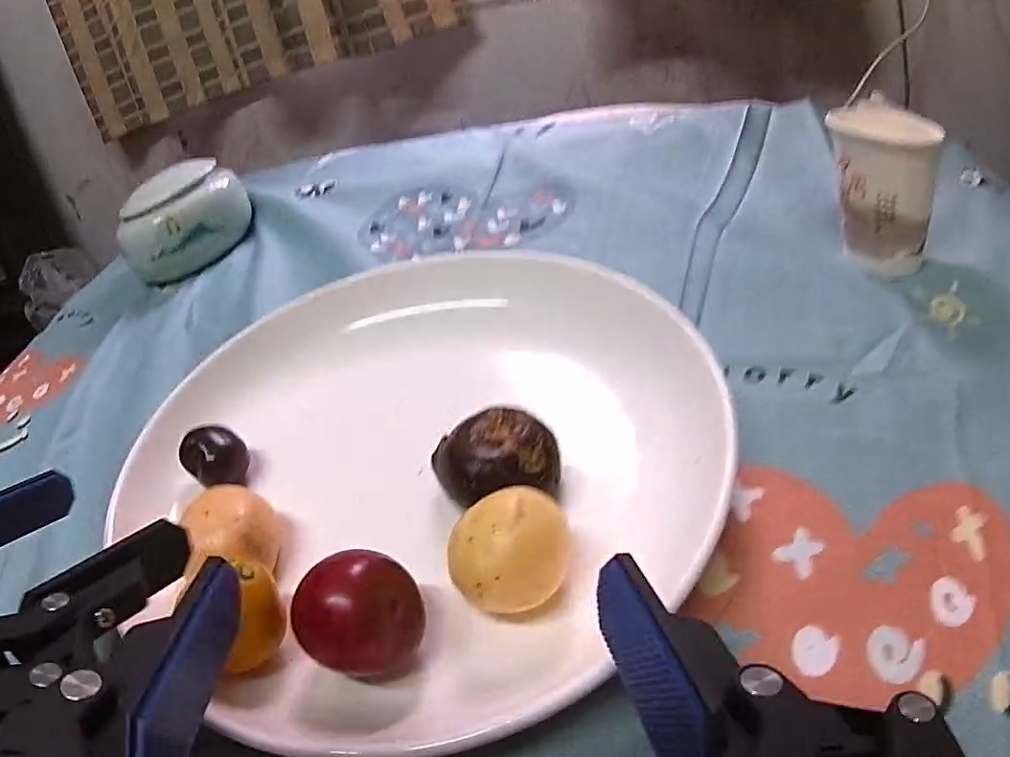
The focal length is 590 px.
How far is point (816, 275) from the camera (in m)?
0.264
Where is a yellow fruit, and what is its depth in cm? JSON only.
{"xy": [507, 548], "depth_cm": 16.4}
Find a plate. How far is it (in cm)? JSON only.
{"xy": [342, 388], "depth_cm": 30.0}
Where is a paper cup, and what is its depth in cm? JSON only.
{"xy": [885, 146], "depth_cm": 20.3}
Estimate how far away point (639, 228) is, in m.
0.341
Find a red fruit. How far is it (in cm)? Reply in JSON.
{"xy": [358, 608], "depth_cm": 15.6}
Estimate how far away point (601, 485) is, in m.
0.212
